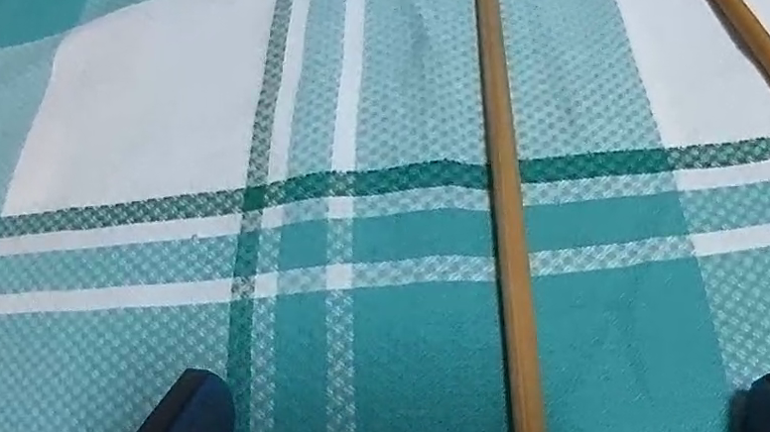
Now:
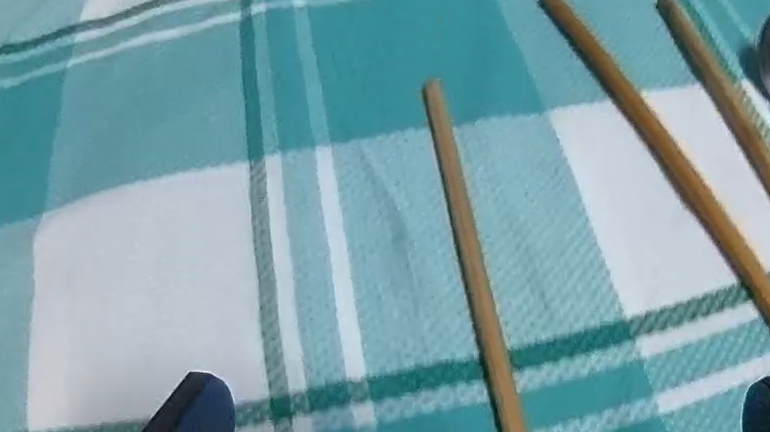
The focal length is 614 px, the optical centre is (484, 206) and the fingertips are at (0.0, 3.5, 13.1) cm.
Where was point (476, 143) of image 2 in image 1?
out of view
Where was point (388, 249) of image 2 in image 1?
[406, 53]
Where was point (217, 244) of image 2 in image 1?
[231, 46]
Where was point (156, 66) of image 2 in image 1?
out of view
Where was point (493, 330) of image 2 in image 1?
[506, 136]
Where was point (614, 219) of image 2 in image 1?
[660, 55]
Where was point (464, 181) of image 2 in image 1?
[499, 3]
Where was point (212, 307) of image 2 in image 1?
[211, 102]
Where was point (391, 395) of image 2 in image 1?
[377, 191]
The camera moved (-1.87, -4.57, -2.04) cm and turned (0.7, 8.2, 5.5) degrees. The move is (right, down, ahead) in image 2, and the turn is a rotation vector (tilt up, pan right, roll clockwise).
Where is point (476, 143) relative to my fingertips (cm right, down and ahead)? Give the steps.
Match in image 1: out of view, so can't triangulate
Estimated depth ≈ 19.1 cm
Right of the camera = (x - centre x) · depth / focal length = (476 - 484) · 19.1 / 614 = -0.2 cm
Down from the camera = (y - centre y) · depth / focal length = (143 - 206) · 19.1 / 614 = -2.0 cm
Offset = (right, down, depth) - fingertips = (-0.2, -2.0, 19.1) - (0.0, 3.5, 13.1) = (-0.2, -5.5, 6.0) cm
Between the fingers? no
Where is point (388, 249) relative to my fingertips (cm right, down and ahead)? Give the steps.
Match in image 1: (406, 53)
Lens distortion: small
Without the rotation = (406, 53) rotated by (-0.7, -8.2, -5.5) degrees = (300, 69)
Parallax in y = 69 - 249 = -180 px
Pixels from centre = 69 - 206 = -137 px
Depth = (focal length · move down - pixels from centre · move ahead) / parallax = (614 · (-4.57) - (-137) · (-2.04)) / (-180) = (-2805.98 - 279.48) / (-180) = -3085.46 / (-180) = 17.1 cm
Right of the camera = (x - centre x) · depth / focal length = (388 - 484) · 17.1 / 614 = -2.7 cm
Down from the camera = (y - centre y) · depth / focal length = (249 - 206) · 17.1 / 614 = 1.2 cm
Offset = (right, down, depth) - fingertips = (-2.7, 1.2, 17.1) - (0.0, 3.5, 13.1) = (-2.7, -2.3, 4.0) cm
Between the fingers? no
